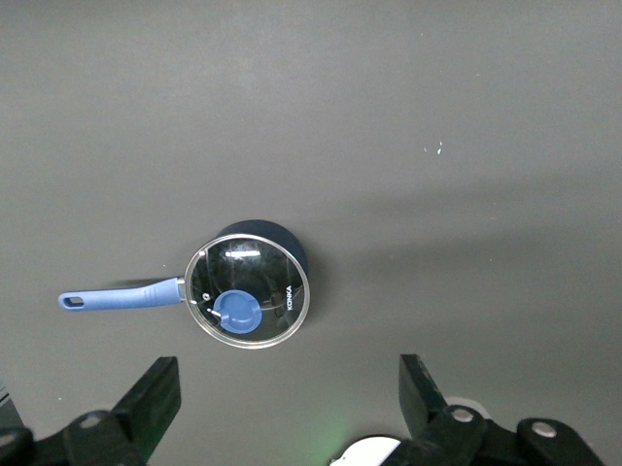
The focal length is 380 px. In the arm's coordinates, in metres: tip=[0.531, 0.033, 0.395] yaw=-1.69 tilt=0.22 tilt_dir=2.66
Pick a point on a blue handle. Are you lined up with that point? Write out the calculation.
Blue handle: at (162, 293)
Where the gripper would land: (328, 200)
Gap right in the image ~ -0.222 m
Gap up in the image ~ -0.110 m
Image right, in the arm's axes = (cos(yaw), sin(yaw)) = (cos(-1.69), sin(-1.69)) = (-0.119, -0.993)
Image up, in the arm's axes = (-sin(yaw), cos(yaw)) = (0.993, -0.119)
Move = gap right * image right + gap up * image up = -0.222 * (-0.119, -0.993) + (-0.110) * (0.993, -0.119) = (-0.083, 0.234) m
Target = tip + move = (0.531, 0.033) + (-0.083, 0.234) = (0.448, 0.267) m
Length of the move = sqrt((-0.083)**2 + 0.234**2) = 0.248 m
Lined up (within 0.02 m)? 0.248 >= 0.02, so no
